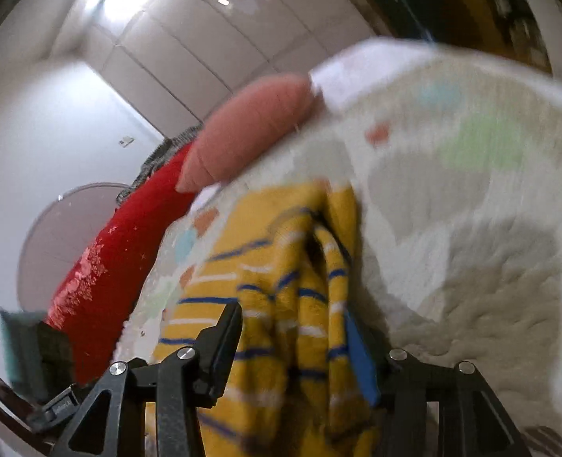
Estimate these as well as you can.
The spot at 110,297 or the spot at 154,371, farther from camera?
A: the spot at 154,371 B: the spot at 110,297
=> B
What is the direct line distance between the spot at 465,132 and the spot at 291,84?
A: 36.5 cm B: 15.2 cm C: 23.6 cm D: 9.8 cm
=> A
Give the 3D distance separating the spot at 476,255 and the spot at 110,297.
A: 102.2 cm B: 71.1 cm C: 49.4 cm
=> B
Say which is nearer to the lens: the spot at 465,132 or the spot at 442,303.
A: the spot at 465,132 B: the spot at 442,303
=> B
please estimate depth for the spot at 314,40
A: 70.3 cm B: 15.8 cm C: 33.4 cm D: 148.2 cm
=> D
